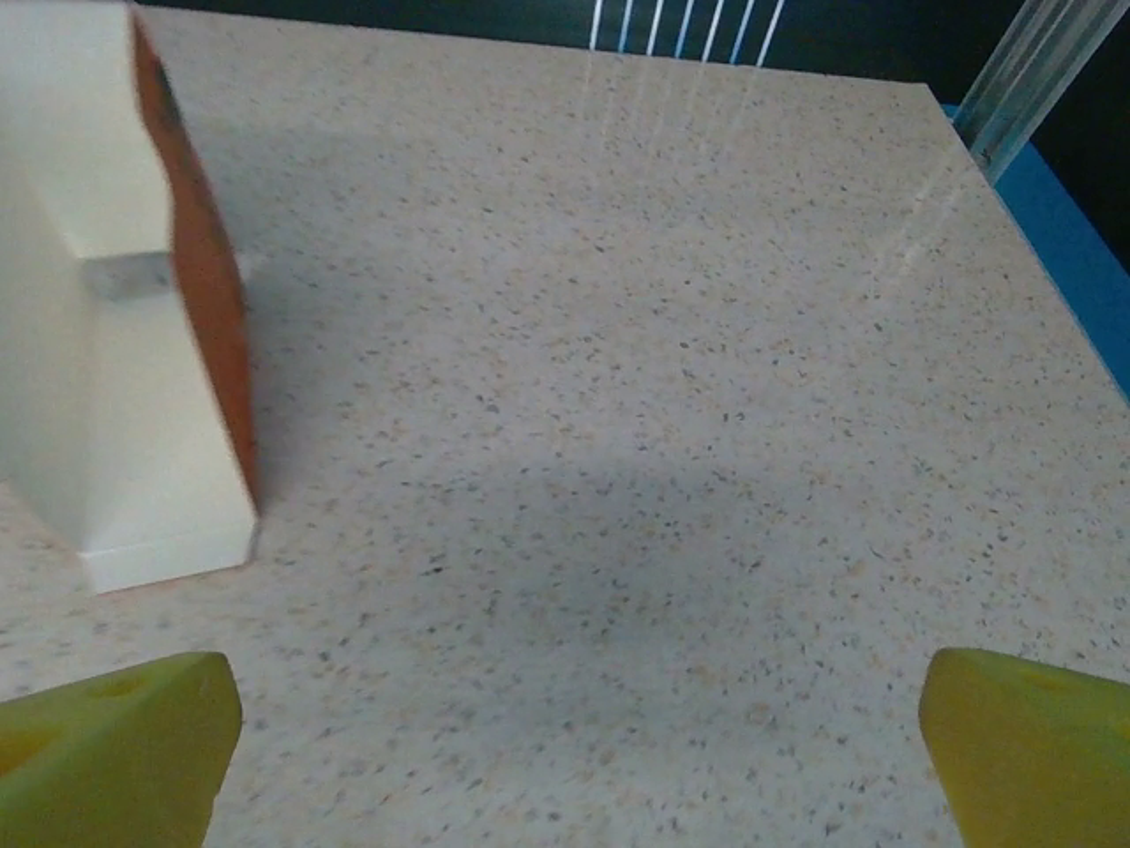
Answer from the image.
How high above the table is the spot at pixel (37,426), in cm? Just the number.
3.1
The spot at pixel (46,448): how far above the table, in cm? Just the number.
2.6
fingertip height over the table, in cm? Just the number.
12.6
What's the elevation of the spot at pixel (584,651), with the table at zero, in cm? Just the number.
0.0
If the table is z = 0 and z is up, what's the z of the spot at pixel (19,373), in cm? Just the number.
4.4
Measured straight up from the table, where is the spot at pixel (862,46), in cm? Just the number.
1.9
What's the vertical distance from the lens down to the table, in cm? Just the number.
22.2
